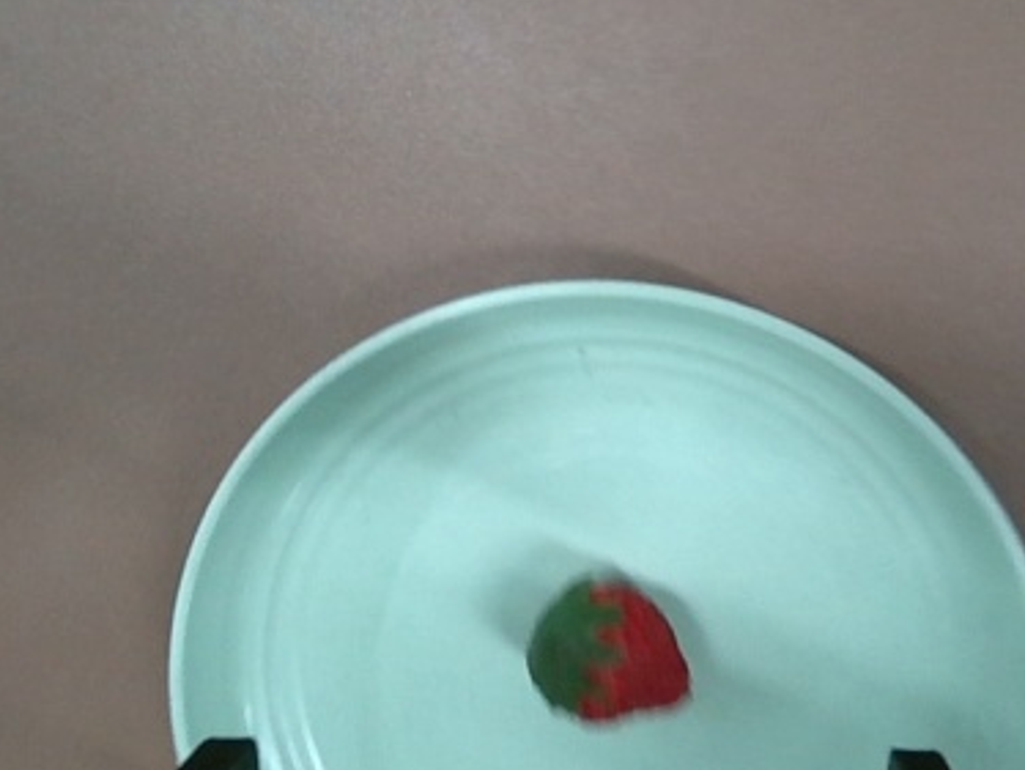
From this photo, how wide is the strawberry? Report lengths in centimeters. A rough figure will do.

3 centimeters

